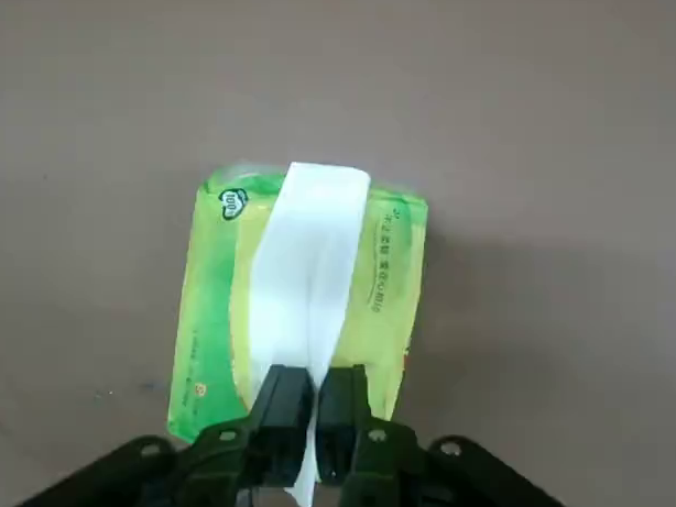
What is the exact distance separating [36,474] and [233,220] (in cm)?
22.2

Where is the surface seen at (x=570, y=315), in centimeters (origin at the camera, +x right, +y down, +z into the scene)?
(12.7, 3.4, 22.9)

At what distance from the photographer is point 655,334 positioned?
0.743 ft

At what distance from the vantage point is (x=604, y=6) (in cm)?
21.6

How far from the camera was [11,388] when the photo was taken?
0.850 ft

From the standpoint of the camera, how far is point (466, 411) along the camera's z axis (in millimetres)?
238

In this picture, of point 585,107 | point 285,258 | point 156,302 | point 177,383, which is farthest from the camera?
point 156,302

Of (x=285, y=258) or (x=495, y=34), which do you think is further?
(x=495, y=34)

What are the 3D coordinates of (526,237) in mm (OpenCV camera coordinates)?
(102, -9, 228)

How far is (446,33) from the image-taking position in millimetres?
223

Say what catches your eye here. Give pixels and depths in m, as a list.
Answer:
- green pack [214, 305]: 0.184 m
- white tissue [307, 271]: 0.166 m

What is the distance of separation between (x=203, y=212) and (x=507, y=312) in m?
0.17

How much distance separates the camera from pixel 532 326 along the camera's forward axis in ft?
0.76

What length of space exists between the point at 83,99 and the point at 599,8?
0.28m

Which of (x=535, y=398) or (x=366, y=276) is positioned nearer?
(x=366, y=276)

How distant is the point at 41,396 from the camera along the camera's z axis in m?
0.26

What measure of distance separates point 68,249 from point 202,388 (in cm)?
13.1

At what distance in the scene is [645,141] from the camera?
219mm
